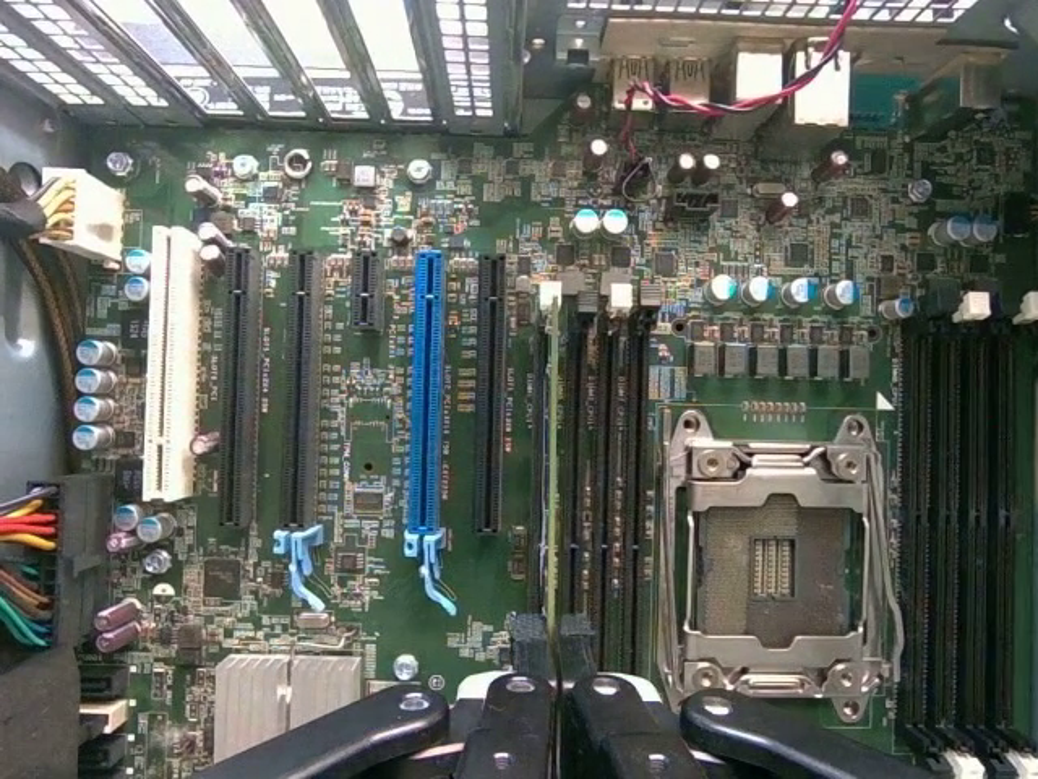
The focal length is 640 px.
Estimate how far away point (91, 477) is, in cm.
19.7
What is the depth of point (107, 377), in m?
0.206
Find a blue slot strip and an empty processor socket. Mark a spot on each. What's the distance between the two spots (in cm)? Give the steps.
Blue slot strip: at (427, 390), depth ~ 20.8 cm
Empty processor socket: at (779, 560), depth ~ 21.1 cm
Difference across the image ~ 12.9 cm
Depth difference = 21.1 - 20.8 = 0.3 cm
Straight-line distance = sqrt(difference across the image**2 + depth difference**2) = sqrt(12.9**2 + 0.3**2) = 12.9 cm
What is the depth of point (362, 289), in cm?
20.6
